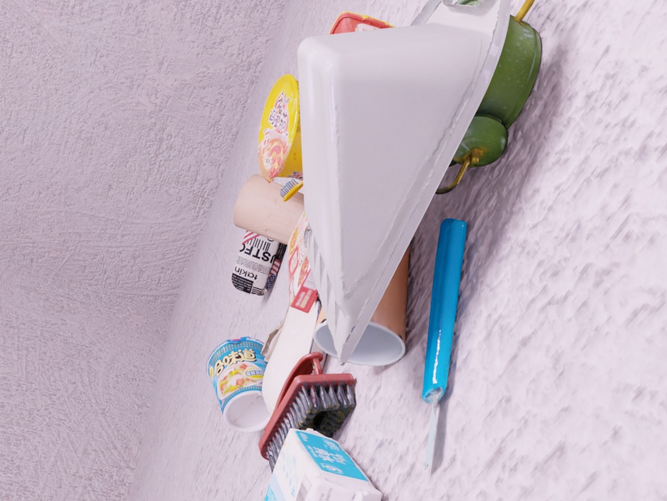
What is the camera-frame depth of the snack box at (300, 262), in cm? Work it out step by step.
Edge pixels: (301, 214), (309, 311)
Actual size parallel to the image plane ≈ 11.6 cm
Size in pixels = √((309 - 301)² + (311 - 214)²) = 97 px
Focal length ≈ 650 px
Depth = focal length · actual size / size in pixels = 650 · 11.6 / 97 = 77.7 cm
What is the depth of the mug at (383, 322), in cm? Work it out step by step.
Edge pixels: (410, 246), (321, 350)
Actual size parallel to the image plane ≈ 12.1 cm
Size in pixels = √((410 - 321)² + (350 - 246)²) = 137 px
Depth = focal length · actual size / size in pixels = 650 · 12.1 / 137 = 57.4 cm
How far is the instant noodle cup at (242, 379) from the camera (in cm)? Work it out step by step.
Edge pixels: (237, 338), (243, 431)
Actual size parallel to the image plane ≈ 13.0 cm
Size in pixels = √((243 - 237)² + (431 - 338)²) = 93 px
Depth = focal length · actual size / size in pixels = 650 · 13.0 / 93 = 90.9 cm
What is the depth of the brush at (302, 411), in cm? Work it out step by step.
Edge pixels: (342, 373), (271, 470)
Actual size parallel to the image plane ≈ 12.2 cm
Size in pixels = √((342 - 271)² + (470 - 373)²) = 120 px
Depth = focal length · actual size / size in pixels = 650 · 12.2 / 120 = 66.1 cm
